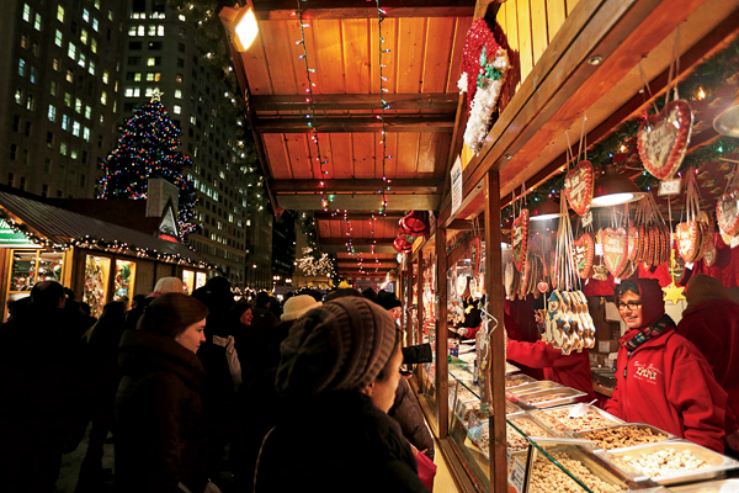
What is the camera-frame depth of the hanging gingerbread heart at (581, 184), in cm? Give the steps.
Opposite edges: (581, 160), (581, 215)
Actual size across the line of sight ≈ 29.3 cm
Apparent size = 215 - 160 = 55 px
Focal length ≈ 410 px
Depth = focal length × actual size / apparent size = 410 × 29.3 / 55 = 218.4 cm
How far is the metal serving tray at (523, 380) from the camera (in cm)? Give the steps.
Opposite edges: (505, 389), (537, 380)
Actual size across the line of sight ≈ 33.9 cm
Apparent size = √((537 - 505)² + (389 - 380)²) = 33 px
Depth = focal length × actual size / apparent size = 410 × 33.9 / 33 = 421.2 cm
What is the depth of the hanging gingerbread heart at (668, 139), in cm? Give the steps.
Opposite edges: (681, 99), (656, 178)
Actual size across the line of sight ≈ 26.7 cm
Apparent size = √((681 - 656)² + (178 - 99)²) = 83 px
Depth = focal length × actual size / apparent size = 410 × 26.7 / 83 = 131.9 cm
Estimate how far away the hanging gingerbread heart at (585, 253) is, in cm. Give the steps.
Opposite edges: (583, 233), (586, 279)
Actual size across the line of sight ≈ 38.9 cm
Apparent size = √((586 - 583)² + (279 - 233)²) = 46 px
Depth = focal length × actual size / apparent size = 410 × 38.9 / 46 = 346.7 cm
